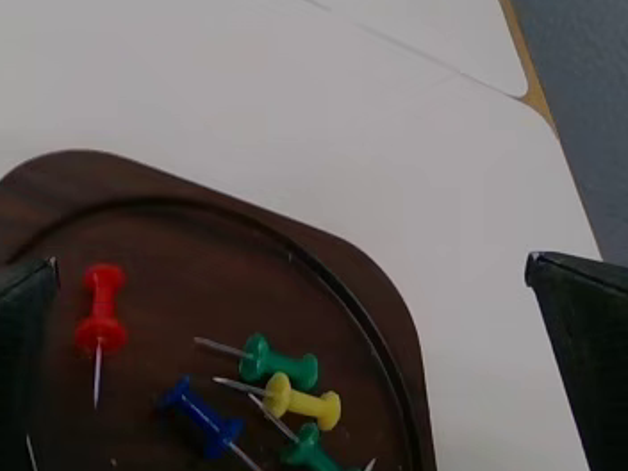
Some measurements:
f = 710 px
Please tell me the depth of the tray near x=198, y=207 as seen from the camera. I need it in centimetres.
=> ~17.6 centimetres
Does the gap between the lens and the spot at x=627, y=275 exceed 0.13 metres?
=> no
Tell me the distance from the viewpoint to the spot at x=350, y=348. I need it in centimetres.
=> ~18.5 centimetres
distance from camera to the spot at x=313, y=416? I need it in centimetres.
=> ~16.9 centimetres
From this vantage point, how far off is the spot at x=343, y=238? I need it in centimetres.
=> ~20.5 centimetres
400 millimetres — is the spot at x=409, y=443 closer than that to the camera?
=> yes
